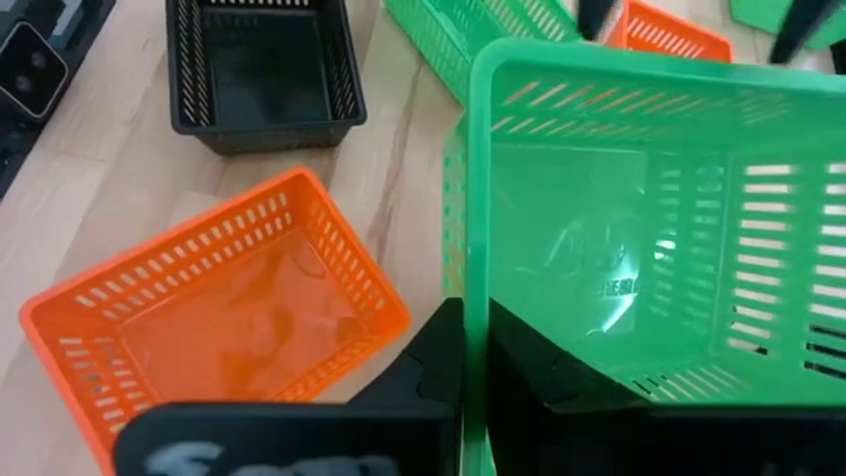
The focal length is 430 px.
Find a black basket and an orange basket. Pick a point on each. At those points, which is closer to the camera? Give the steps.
Black basket: pixel (266, 83), depth ≈ 31.9 cm
Orange basket: pixel (245, 308), depth ≈ 26.7 cm
Comparison: 26.7 < 31.9
Answer: orange basket
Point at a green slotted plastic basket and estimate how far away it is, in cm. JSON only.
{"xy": [644, 167], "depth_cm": 16.8}
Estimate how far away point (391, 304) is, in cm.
23.8
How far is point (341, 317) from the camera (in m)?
0.280
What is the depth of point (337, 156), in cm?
31.5
